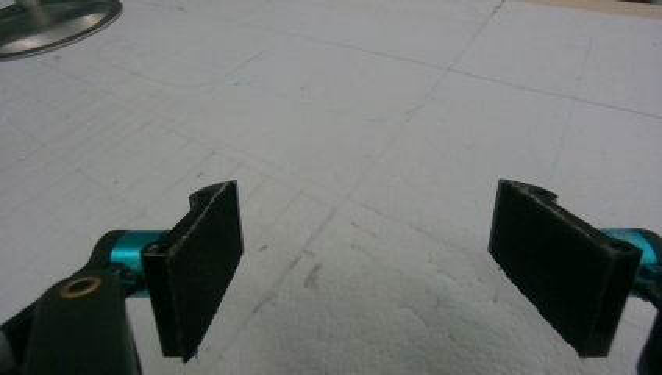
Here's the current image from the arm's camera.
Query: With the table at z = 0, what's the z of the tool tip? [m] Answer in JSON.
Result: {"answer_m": 0.029}
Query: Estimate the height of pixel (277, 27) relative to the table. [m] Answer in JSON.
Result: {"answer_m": 0.000}
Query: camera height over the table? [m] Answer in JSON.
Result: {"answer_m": 0.118}
